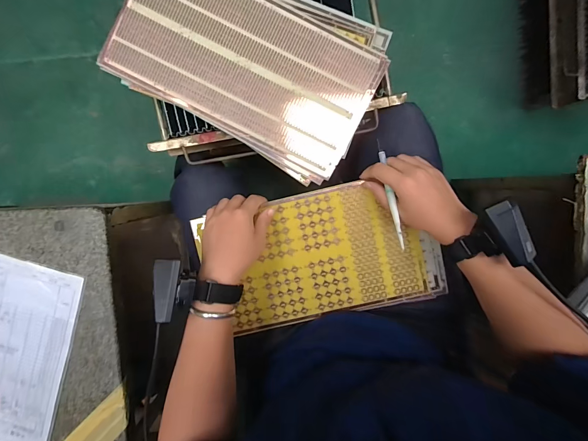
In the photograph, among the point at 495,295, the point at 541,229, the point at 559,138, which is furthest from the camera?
the point at 559,138

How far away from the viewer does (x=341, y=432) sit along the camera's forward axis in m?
0.247

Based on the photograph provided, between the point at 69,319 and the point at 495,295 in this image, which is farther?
the point at 69,319

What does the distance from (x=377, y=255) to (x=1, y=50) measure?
1236mm

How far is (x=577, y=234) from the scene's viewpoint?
0.468 m

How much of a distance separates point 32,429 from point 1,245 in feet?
0.945

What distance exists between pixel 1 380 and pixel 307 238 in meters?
0.516

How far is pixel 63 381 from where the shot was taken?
0.473 meters

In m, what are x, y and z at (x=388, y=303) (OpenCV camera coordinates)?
(0.142, 0.124, 0.465)

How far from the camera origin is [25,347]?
468mm

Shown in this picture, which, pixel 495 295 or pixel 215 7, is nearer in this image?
pixel 495 295

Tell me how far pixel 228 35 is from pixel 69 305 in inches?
18.32

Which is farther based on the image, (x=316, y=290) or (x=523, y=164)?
(x=523, y=164)

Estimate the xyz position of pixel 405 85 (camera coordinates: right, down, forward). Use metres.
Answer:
(0.340, -0.414, 0.953)

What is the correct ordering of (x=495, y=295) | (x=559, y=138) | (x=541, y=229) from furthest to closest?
(x=559, y=138)
(x=541, y=229)
(x=495, y=295)

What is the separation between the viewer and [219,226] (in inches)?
15.39

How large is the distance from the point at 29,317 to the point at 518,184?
963 millimetres

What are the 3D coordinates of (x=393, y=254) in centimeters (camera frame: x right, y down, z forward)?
(14.7, 5.1, 46.0)

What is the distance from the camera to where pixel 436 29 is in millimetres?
889

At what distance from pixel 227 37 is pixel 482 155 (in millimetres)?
897

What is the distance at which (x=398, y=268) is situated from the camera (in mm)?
460

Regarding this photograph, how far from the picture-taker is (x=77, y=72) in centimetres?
90.4

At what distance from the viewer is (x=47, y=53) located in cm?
93.2
